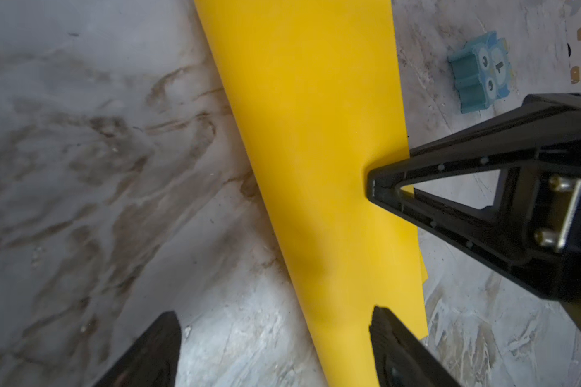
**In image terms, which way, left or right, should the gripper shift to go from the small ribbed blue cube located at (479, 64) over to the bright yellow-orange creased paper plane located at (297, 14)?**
Left

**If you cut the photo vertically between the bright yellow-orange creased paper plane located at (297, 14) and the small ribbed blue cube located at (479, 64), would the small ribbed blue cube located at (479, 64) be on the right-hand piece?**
Yes

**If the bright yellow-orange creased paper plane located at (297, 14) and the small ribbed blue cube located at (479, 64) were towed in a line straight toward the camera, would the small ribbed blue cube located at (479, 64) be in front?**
No

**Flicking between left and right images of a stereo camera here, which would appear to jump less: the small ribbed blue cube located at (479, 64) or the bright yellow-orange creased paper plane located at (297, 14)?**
The small ribbed blue cube

